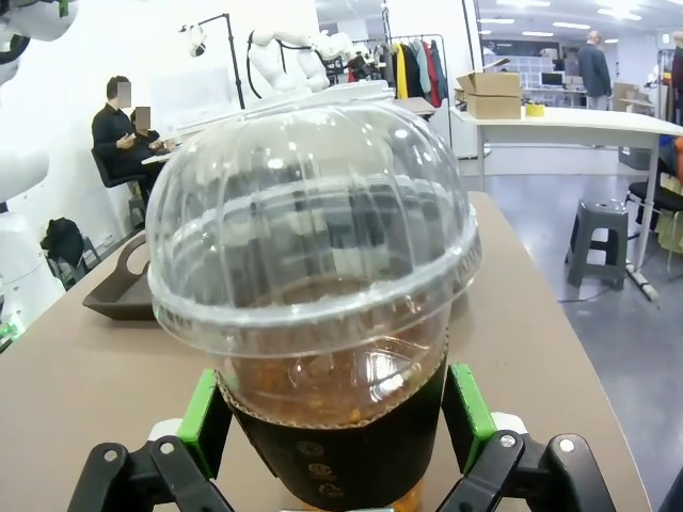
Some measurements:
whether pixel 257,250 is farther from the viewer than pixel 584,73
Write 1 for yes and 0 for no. 0
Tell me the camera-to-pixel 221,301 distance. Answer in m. 0.08 m
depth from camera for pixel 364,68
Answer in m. 2.01 m
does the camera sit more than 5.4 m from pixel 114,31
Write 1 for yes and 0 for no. 0
